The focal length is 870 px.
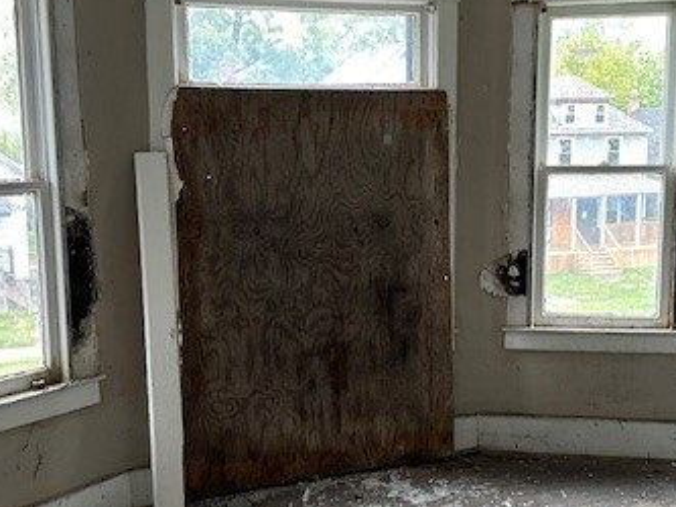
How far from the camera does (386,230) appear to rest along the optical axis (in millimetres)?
3737

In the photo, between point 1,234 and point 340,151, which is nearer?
point 1,234

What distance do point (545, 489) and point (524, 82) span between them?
5.75 feet

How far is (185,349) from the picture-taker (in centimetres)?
351

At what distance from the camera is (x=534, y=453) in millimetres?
4001

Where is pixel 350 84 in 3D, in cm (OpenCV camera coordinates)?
(5, -71, 367)

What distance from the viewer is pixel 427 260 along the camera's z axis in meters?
3.81

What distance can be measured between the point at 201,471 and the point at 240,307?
0.70 metres

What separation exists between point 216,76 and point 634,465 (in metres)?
2.50

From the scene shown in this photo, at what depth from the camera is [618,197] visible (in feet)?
12.5

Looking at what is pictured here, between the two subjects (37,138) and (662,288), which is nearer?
(37,138)

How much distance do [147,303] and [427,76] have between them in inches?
60.5

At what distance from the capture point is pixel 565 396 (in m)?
3.96

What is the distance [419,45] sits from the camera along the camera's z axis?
3771 mm

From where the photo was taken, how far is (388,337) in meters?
3.80

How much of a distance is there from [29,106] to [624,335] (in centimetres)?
262

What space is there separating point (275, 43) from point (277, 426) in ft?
5.23

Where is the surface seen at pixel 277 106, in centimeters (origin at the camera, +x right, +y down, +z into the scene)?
(-24, -59, 354)

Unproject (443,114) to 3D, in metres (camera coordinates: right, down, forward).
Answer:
(0.46, -0.60, 3.74)

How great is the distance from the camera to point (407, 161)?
3722 millimetres
